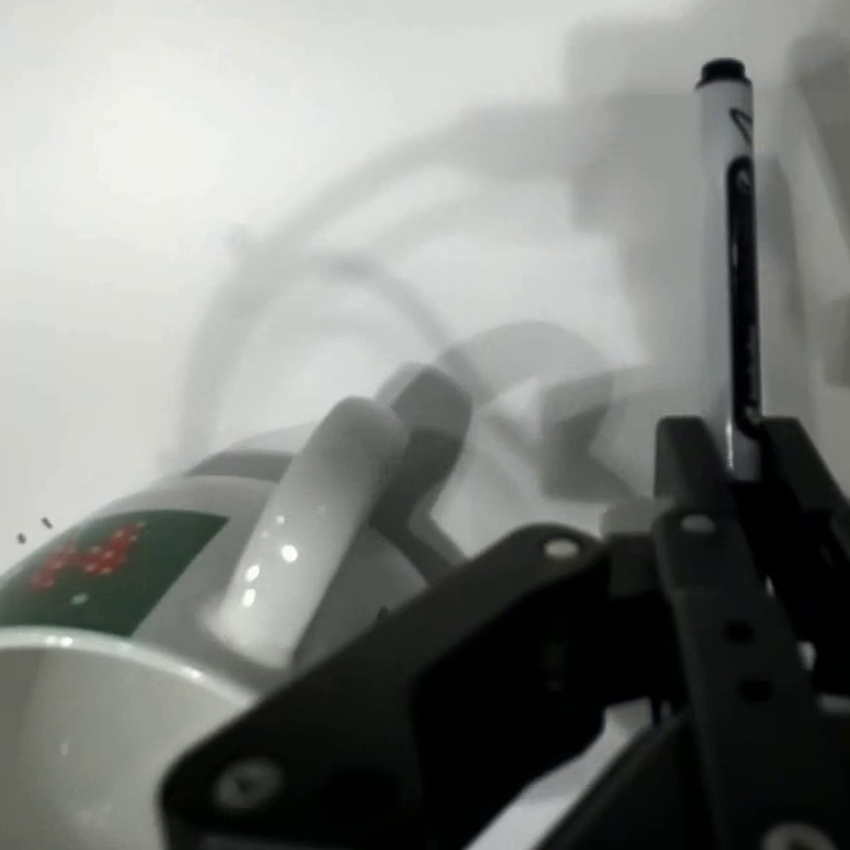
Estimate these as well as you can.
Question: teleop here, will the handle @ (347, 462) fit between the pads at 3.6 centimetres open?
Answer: yep

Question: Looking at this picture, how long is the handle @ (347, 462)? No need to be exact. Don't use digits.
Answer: five centimetres

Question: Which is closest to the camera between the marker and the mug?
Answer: the marker

